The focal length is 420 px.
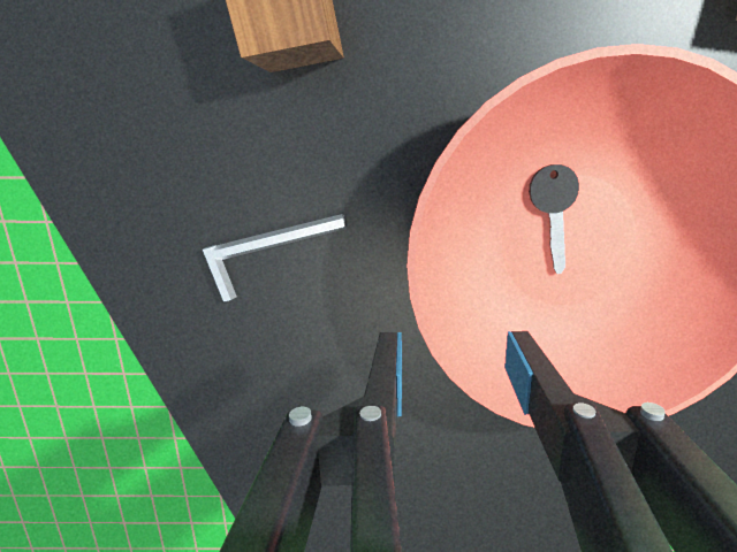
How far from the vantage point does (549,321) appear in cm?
20.8

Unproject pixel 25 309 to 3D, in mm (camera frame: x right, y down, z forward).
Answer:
(-178, 18, 243)

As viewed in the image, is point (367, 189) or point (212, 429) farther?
point (212, 429)

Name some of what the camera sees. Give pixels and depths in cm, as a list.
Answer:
- cube (286, 32): 15.7 cm
- hex key (264, 243): 21.0 cm
- bowl (638, 230): 19.1 cm

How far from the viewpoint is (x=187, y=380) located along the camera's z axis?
0.246 meters

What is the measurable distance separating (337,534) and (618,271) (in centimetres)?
23.1

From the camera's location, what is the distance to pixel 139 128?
0.207 m

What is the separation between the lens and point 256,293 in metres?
0.226

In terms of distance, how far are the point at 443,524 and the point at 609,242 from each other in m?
0.198

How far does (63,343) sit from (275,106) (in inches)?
6.85

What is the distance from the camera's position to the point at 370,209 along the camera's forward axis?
206 millimetres

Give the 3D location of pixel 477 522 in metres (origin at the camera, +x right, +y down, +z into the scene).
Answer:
(0.069, 0.155, 0.257)

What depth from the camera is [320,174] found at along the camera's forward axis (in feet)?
0.669

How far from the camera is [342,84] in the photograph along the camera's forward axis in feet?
0.626

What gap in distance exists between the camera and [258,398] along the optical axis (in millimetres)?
245

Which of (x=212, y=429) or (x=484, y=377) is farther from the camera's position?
(x=212, y=429)

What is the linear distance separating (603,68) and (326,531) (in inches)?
11.44
